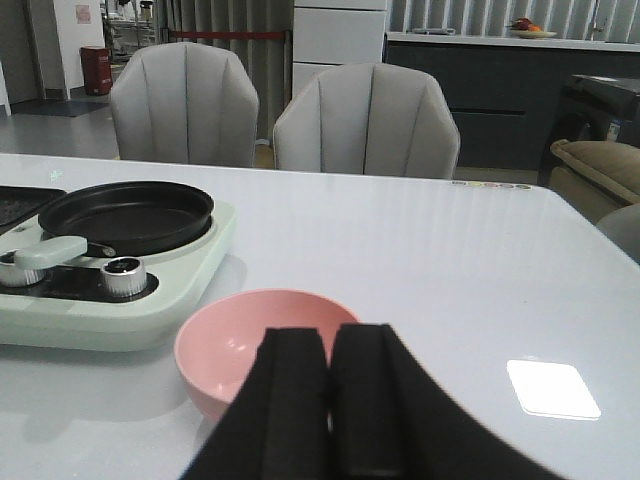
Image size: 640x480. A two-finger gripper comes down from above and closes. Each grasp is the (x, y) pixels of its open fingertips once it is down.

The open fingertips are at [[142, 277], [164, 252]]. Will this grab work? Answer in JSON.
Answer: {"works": false, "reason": "finger_hits_object"}

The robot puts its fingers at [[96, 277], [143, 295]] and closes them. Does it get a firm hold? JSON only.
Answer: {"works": true}

